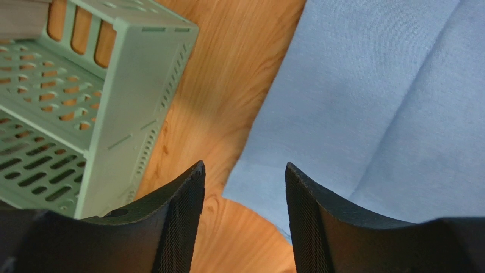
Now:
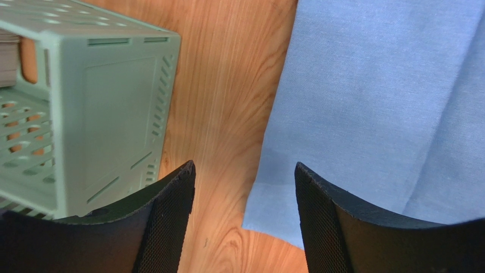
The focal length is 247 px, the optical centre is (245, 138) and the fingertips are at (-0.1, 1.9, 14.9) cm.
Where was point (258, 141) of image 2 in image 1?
[247, 126]
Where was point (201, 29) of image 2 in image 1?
[217, 26]
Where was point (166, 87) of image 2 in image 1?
[180, 67]
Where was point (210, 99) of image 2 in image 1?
[213, 84]
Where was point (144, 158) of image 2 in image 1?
[150, 124]
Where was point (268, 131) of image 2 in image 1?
[256, 120]
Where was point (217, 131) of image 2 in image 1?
[214, 112]
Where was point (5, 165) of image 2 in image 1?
[42, 108]
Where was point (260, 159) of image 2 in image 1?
[246, 141]
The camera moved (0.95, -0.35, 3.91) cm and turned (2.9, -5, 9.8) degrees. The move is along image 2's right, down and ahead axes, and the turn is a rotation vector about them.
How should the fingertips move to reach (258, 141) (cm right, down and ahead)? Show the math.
Match in image 1: (247, 126)
Lens distortion: small
Without the rotation = (247, 126) rotated by (-2.9, 5, -9.8) degrees = (267, 136)
Disparity in x = 267 - 258 = 9 px, too small to triangulate
Estimated depth ≈ 17.7 cm
Right of the camera = (x - centre x) · depth / focal length = (258 - 245) · 17.7 / 247 = 0.9 cm
Down from the camera = (y - centre y) · depth / focal length = (141 - 138) · 17.7 / 247 = 0.2 cm
From the fingertips = (right, down, depth) - fingertips = (0.9, 0.2, 17.7) - (-0.1, 1.9, 14.9) = (1.0, -1.7, 2.8) cm
Would the fingertips close on that exact spot? no
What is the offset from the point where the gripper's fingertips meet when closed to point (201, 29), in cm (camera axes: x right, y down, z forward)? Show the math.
Match in image 1: (217, 26)
Lens distortion: small
Without the rotation = (217, 26) rotated by (-2.9, 5, -9.8) degrees = (222, 46)
Disparity in x = 222 - 201 = 21 px
Pixels from centre = 222 - 245 = -23 px
Depth = (focal length · move right - pixels from centre · move ahead) / disparity = (247 · 0.95 - (-23) · 3.91) / 21 = (234.65 - (-89.93)) / 21 = 324.58 / 21 = 15.5 cm
Right of the camera = (x - centre x) · depth / focal length = (201 - 245) · 15.5 / 247 = -2.8 cm
Down from the camera = (y - centre y) · depth / focal length = (29 - 138) · 15.5 / 247 = -6.8 cm
From the fingertips = (right, down, depth) - fingertips = (-2.8, -6.8, 15.5) - (-0.1, 1.9, 14.9) = (-2.7, -8.7, 0.6) cm
Would the fingertips close on that exact spot? no
